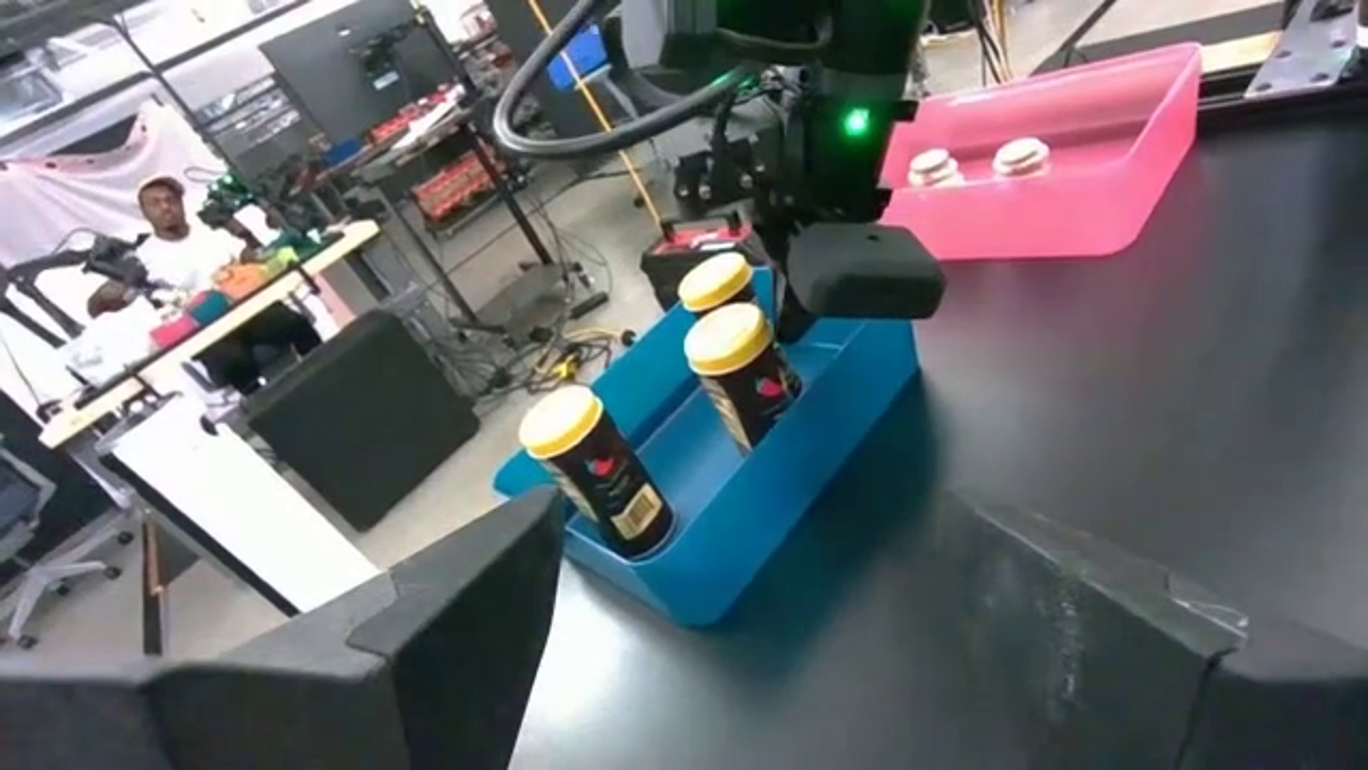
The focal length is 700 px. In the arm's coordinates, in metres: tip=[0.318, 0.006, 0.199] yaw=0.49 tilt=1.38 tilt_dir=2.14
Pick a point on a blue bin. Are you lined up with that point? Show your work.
Blue bin: pixel (738, 495)
Going straight down, the gripper lands: below the image
Error right in the image ≈ -0.049 m
Error up in the image ≈ 0.193 m
Image right, in the arm's axes = (cos(yaw), sin(yaw)) = (cos(0.49), sin(0.49)) = (0.882, 0.471)
Image up, in the arm's axes = (-sin(yaw), cos(yaw)) = (-0.471, 0.882)
Move = error right × image right + error up × image up = -0.049 × (0.882, 0.471) + 0.193 × (-0.471, 0.882) = (-0.134, 0.147) m
Goal = tip + move = (0.318, 0.006) + (-0.134, 0.147) = (0.184, 0.153) m
Length of the move = √((-0.134)² + 0.147²) = 0.199 m
Lined up (within 0.02 m)? 0.199 ≥ 0.02, so no
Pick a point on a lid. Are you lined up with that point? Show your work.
Lid: pixel (563, 416)
Going straight down, the gripper lands: below the image
Error right in the image ≈ -0.134 m
Error up in the image ≈ 0.246 m
Image right, in the arm's axes = (cos(yaw), sin(yaw)) = (cos(0.49), sin(0.49)) = (0.882, 0.471)
Image up, in the arm's axes = (-sin(yaw), cos(yaw)) = (-0.471, 0.882)
Move = error right × image right + error up × image up = -0.134 × (0.882, 0.471) + 0.246 × (-0.471, 0.882) = (-0.234, 0.154) m
Goal = tip + move = (0.318, 0.006) + (-0.234, 0.154) = (0.084, 0.160) m
Length of the move = √((-0.234)² + 0.154²) = 0.280 m
Lined up (within 0.02 m)? 0.280 ≥ 0.02, so no
